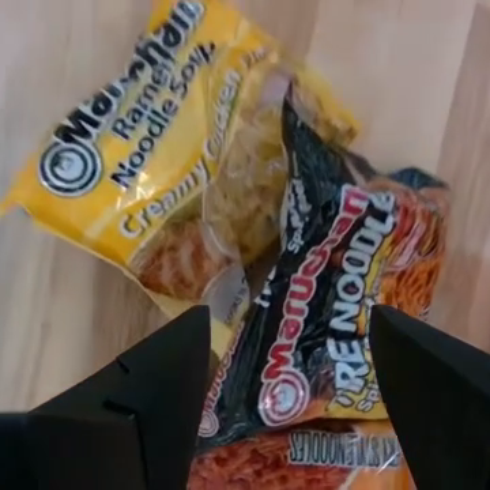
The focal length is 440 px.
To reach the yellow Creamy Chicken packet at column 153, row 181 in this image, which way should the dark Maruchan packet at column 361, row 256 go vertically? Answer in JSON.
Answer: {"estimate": "up"}
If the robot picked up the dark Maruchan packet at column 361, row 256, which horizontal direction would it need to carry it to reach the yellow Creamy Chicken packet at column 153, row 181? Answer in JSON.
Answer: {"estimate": "left"}
